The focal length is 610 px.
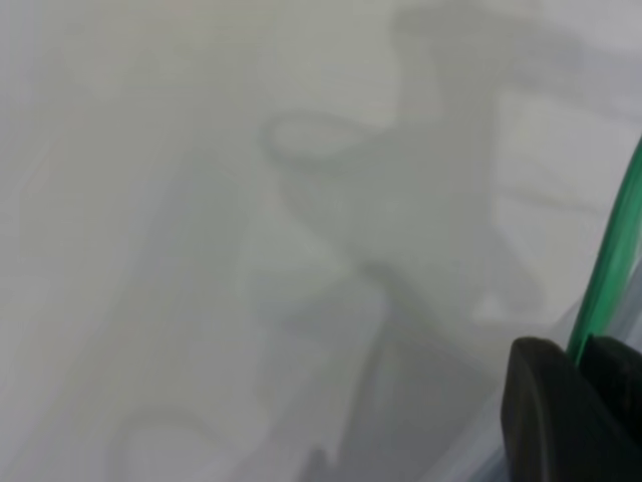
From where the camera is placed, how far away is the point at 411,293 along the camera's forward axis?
0.850 ft

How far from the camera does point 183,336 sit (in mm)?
247

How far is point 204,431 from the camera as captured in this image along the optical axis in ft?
0.768

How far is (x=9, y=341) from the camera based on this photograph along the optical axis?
244 mm

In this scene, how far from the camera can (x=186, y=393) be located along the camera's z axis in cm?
23.9

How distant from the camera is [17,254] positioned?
256 millimetres

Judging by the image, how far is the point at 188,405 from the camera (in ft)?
0.779

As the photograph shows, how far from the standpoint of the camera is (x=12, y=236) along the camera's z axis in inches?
10.17

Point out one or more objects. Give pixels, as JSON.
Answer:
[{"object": "green zipper", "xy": [612, 272]}]
